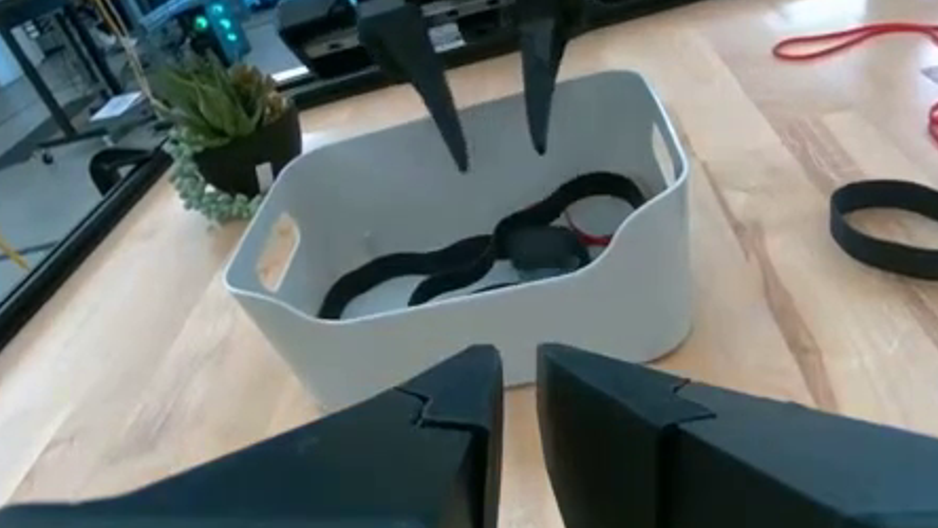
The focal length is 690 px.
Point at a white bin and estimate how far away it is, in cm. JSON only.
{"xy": [379, 199], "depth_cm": 39.3}
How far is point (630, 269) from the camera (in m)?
0.257
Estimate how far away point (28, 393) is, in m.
0.424
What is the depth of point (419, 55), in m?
0.329
